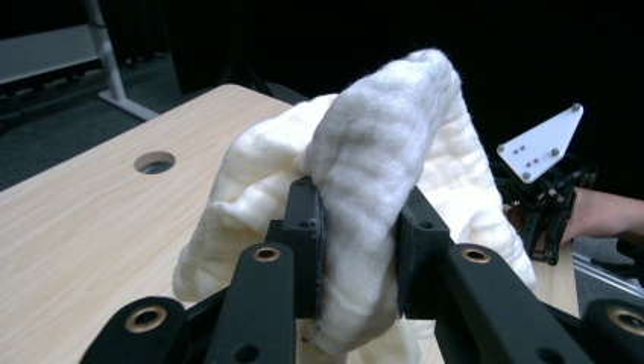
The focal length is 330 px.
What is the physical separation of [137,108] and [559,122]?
1.79m

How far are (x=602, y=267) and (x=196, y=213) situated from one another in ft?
5.30

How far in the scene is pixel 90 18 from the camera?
1418 mm

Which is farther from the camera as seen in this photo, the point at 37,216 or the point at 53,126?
the point at 53,126

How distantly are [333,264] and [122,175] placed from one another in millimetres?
408

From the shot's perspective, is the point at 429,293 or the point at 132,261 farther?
the point at 132,261

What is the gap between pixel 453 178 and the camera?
142mm

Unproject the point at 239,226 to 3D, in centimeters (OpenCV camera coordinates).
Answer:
(-2.8, 1.5, 11.3)

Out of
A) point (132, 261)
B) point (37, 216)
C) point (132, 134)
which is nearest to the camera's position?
point (132, 261)

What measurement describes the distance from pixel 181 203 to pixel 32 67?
1.50m

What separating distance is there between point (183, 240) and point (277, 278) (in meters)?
0.32

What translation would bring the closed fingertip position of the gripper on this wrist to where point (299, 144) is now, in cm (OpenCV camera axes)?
(-1.7, -2.1, 0.2)

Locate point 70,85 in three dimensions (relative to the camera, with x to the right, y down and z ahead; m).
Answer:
(-1.352, -0.520, 1.757)

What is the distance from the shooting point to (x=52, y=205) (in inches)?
14.04

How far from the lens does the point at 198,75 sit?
1.53m

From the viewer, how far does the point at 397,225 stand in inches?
3.34

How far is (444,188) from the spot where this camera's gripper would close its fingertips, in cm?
5.1

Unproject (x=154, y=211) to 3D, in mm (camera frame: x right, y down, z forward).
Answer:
(-189, 33, 369)

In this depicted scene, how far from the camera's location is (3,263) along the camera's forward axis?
0.30 meters

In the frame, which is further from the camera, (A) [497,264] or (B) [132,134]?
(B) [132,134]

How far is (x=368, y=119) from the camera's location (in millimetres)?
85

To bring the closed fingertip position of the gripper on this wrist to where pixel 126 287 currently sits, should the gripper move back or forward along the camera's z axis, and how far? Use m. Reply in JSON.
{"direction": "forward", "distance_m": 0.185}

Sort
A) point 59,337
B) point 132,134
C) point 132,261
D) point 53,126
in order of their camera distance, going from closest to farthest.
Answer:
point 59,337
point 132,261
point 132,134
point 53,126

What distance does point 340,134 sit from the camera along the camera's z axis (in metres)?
0.09

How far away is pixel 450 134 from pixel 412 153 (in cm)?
5.3

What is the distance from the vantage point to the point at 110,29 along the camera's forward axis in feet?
6.04

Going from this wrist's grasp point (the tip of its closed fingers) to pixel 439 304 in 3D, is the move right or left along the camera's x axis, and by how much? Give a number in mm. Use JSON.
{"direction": "right", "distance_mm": 18}
